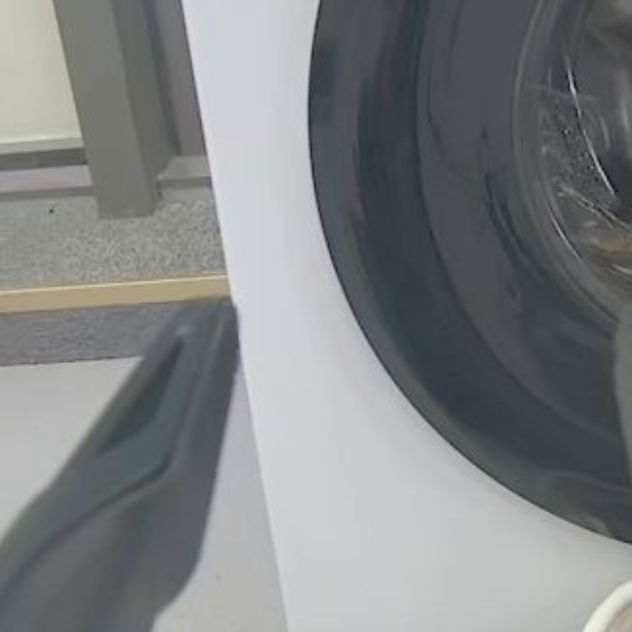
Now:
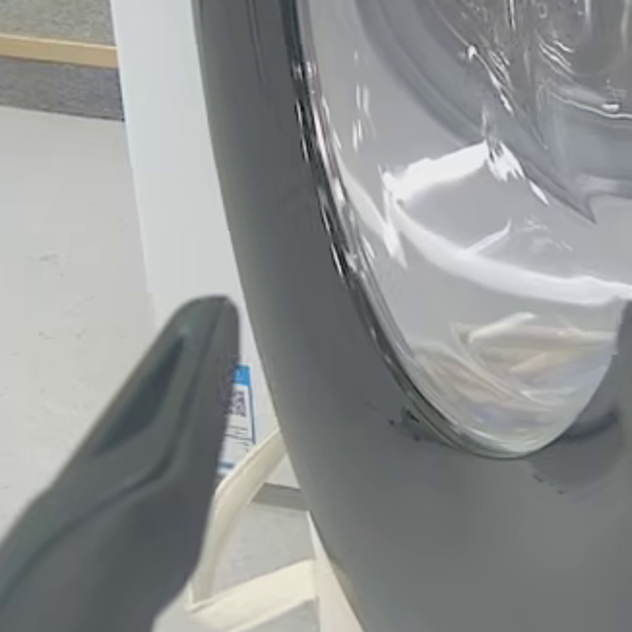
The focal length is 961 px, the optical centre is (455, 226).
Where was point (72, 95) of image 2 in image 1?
[34, 344]
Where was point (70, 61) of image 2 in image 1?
[27, 309]
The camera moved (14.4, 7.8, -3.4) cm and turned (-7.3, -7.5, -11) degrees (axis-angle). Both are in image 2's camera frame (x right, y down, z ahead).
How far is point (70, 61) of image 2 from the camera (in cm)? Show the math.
Match in image 1: (27, 309)
Lens distortion: small
Corrected for the turn = (27, 309) rotated by (7.3, 7.5, 11) degrees = (173, 118)
Disparity in x = 173 - 70 = 103 px
Pixels from centre = 173 - 455 = -282 px
Depth = (focal length * move right - pixels from centre * move ahead) / disparity = (961 * 14.4 - (-282) * (-3.4)) / 103 = (13838.4 - 958.8) / 103 = 12879.6 / 103 = 125.0 cm
